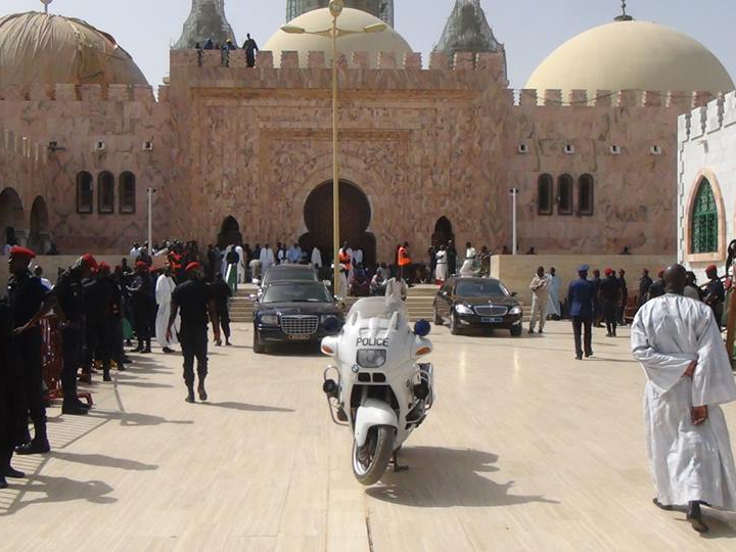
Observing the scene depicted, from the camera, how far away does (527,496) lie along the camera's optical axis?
6.79 meters

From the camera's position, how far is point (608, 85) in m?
38.1

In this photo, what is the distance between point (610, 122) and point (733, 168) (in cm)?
1346

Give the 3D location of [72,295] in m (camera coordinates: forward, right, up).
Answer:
(10.11, -3.14, -0.21)

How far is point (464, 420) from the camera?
9.99 m

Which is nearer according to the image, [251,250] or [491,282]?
[491,282]

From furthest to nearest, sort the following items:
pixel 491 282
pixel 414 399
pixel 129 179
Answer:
pixel 129 179
pixel 491 282
pixel 414 399

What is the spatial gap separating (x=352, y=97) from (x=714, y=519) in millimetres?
28046

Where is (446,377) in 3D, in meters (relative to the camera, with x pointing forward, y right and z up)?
(13.63, 1.12, -1.45)

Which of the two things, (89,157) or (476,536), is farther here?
(89,157)

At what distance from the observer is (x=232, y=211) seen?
32.6 metres

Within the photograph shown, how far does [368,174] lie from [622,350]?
16.5 metres

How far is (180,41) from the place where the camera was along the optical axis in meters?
62.1

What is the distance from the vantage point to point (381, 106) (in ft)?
108

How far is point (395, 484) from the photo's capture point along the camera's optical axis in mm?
7188

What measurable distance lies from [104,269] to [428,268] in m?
20.2

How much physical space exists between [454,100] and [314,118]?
4945 millimetres

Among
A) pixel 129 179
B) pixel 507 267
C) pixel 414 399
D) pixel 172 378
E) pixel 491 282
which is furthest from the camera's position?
pixel 129 179

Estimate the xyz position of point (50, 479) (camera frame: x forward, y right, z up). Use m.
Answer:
(7.33, -2.44, -1.57)

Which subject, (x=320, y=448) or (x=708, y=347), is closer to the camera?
(x=708, y=347)

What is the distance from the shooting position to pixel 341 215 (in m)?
34.3

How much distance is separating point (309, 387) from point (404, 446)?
4097 mm

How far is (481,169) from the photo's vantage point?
33223 mm
